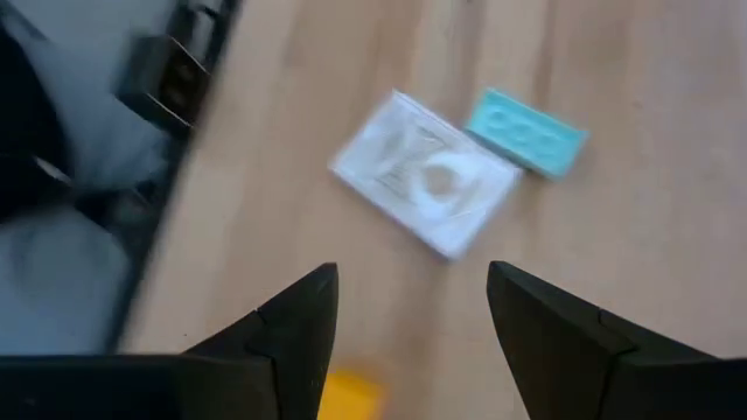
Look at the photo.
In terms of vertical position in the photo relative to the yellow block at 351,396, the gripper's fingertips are further up.
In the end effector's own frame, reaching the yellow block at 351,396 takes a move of 2 centimeters left, 10 centimeters down and 5 centimeters forward.
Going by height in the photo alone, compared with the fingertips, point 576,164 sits higher.
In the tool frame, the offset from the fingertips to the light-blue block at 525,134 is 8 centimeters right, 2 centimeters up and 13 centimeters forward.
